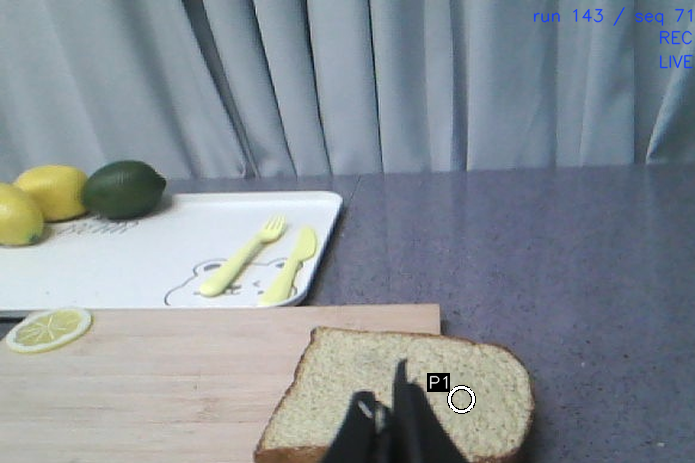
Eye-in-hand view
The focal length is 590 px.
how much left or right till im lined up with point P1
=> 4 centimetres right
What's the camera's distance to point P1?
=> 33 centimetres
